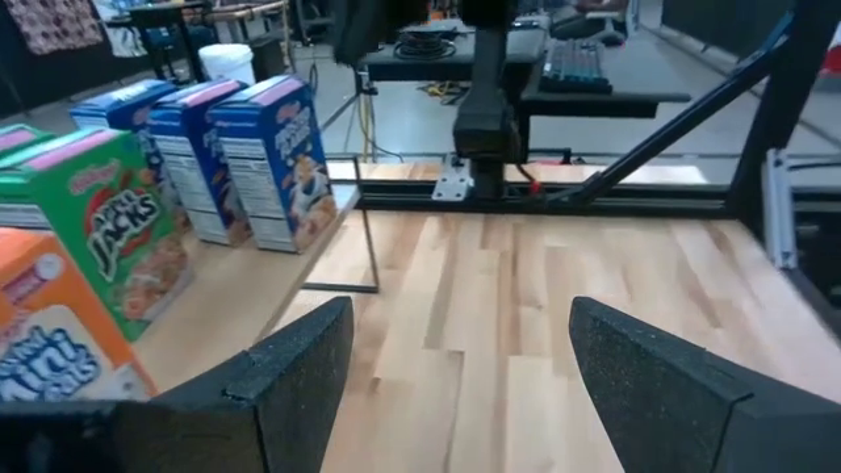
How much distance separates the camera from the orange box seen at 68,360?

0.165m.

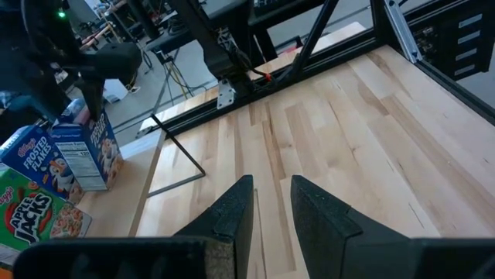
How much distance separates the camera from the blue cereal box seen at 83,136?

0.324m.

